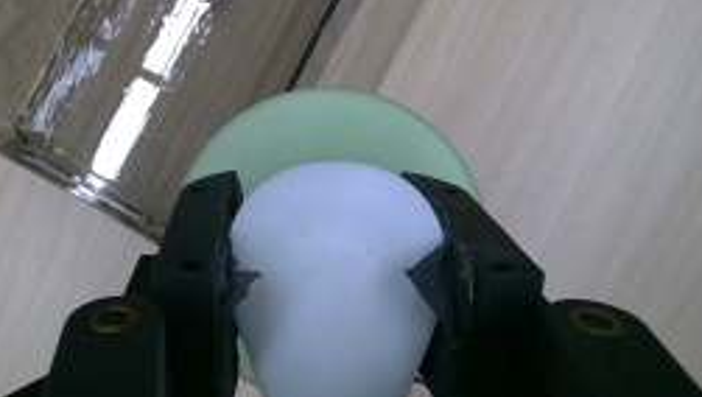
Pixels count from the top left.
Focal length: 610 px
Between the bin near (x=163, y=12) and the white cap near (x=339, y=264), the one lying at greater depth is the bin.
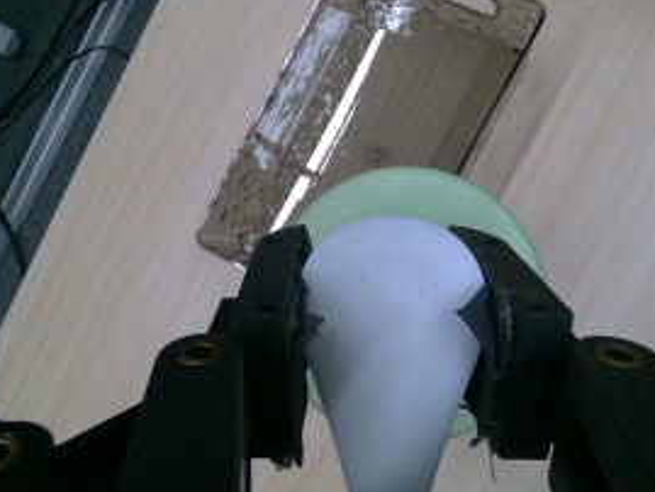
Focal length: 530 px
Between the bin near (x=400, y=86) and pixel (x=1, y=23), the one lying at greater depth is pixel (x=1, y=23).
